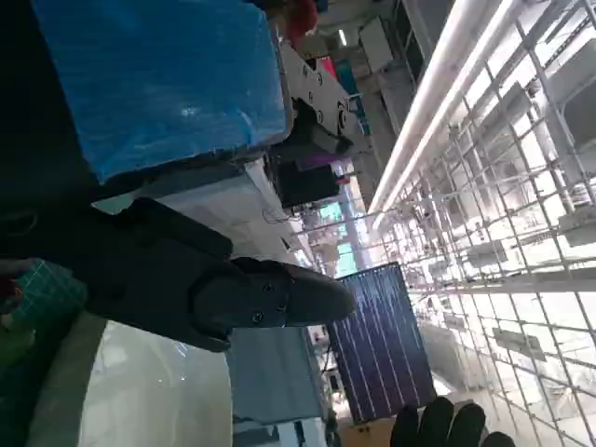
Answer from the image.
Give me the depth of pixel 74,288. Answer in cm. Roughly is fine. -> 29 cm
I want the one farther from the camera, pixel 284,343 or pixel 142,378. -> pixel 284,343
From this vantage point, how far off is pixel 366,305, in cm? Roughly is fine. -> 148 cm
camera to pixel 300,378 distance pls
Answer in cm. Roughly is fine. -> 114 cm
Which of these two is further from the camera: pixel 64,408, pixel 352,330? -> pixel 352,330
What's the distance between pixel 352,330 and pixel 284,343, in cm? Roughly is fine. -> 39 cm
